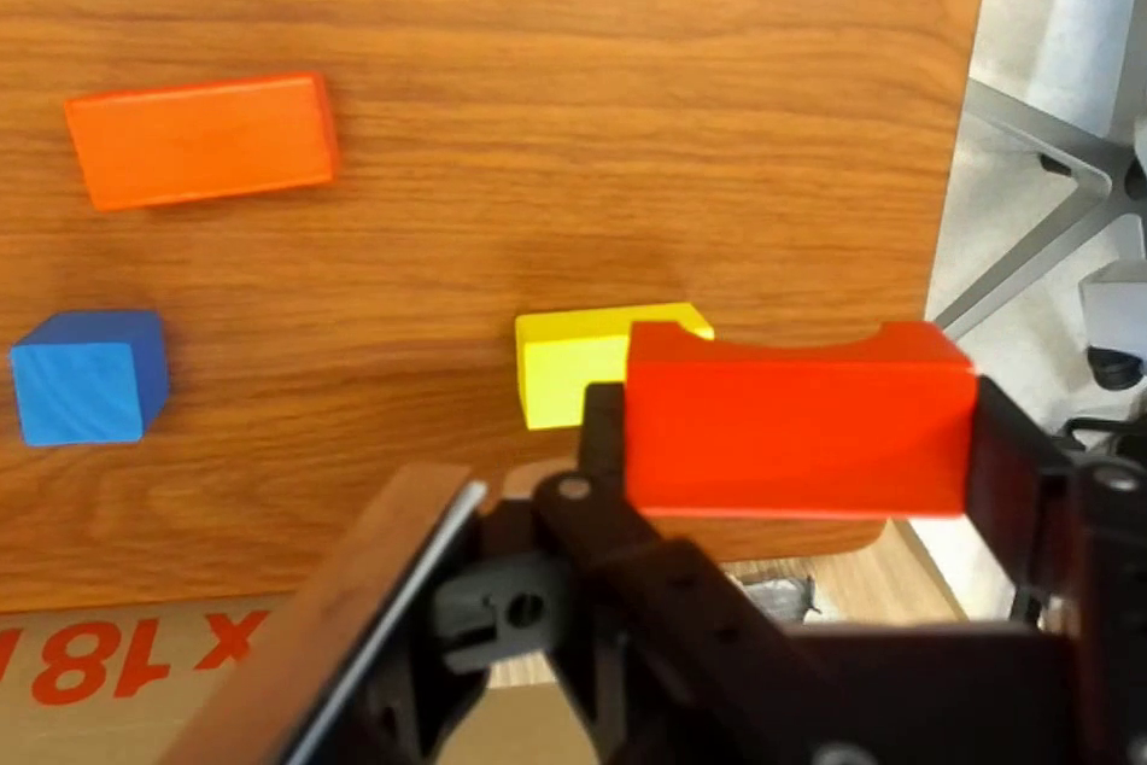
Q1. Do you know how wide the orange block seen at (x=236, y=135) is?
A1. About 0.028 m.

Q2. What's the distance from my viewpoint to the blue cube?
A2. About 0.240 m.

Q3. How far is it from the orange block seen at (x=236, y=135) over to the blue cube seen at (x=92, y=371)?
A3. About 0.076 m.

